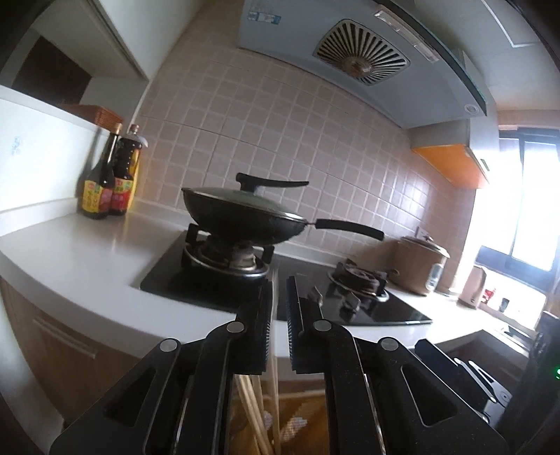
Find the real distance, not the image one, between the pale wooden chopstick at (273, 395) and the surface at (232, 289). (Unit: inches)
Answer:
10.3 in
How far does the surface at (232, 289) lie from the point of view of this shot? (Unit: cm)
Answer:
38.8 cm
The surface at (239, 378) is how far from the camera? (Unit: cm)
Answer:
11.4 cm
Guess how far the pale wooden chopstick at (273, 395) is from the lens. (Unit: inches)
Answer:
5.6 in
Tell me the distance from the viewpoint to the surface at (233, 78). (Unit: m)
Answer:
0.668 m
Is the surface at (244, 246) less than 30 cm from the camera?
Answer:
no
